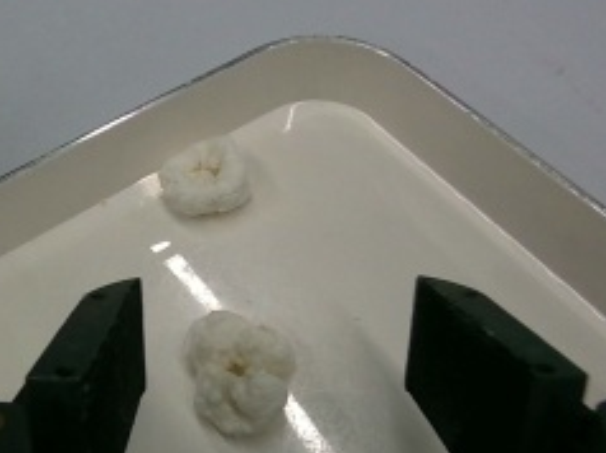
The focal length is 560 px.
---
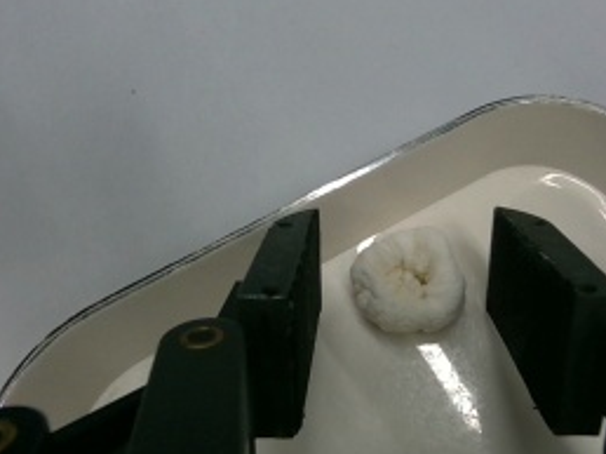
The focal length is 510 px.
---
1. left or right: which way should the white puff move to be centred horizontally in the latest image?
left
